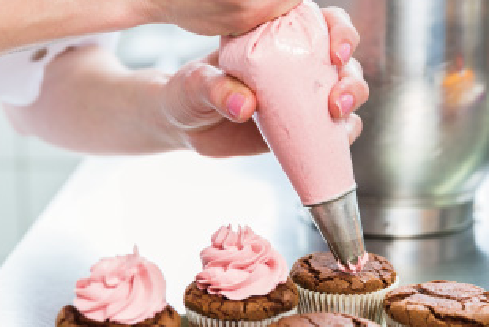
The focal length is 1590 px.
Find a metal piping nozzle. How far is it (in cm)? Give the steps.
Position in the image: (341, 228)
Opposite edges: (332, 199), (355, 269)
Apparent size = √((355 - 332)² + (269 - 199)²) = 74 px
Real size ≈ 4.4 cm
Depth = focal length · real size / apparent size = 1590 · 4.4 / 74 = 94.5 cm
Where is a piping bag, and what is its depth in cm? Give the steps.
Position in the image: (302, 119)
Opposite edges: (270, 21), (355, 270)
Apparent size = √((355 - 270)² + (270 - 21)²) = 263 px
Real size ≈ 15.1 cm
Depth = focal length · real size / apparent size = 1590 · 15.1 / 263 = 91.3 cm
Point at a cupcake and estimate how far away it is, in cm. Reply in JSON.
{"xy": [115, 326], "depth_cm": 88.7}
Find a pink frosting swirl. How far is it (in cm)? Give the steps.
Position in the image: (122, 289)
Opposite edges: (73, 300), (163, 281)
Apparent size = √((163 - 73)² + (300 - 281)²) = 92 px
Real size ≈ 5.2 cm
Depth = focal length · real size / apparent size = 1590 · 5.2 / 92 = 89.9 cm
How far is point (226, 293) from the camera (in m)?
0.931
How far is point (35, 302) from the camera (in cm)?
102.3
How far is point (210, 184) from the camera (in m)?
1.303
